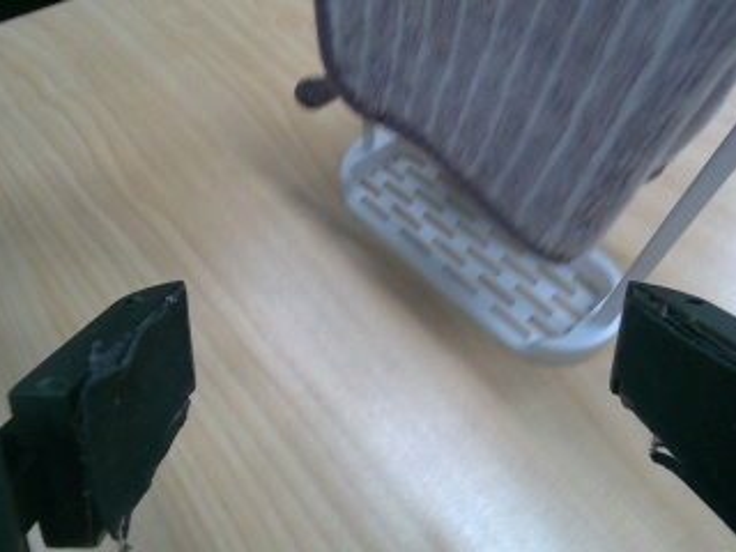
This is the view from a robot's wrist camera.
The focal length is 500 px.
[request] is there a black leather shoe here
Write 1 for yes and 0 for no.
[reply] 0
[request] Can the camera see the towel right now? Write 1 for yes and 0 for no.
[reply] 1
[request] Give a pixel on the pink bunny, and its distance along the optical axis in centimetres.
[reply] Not in this picture.
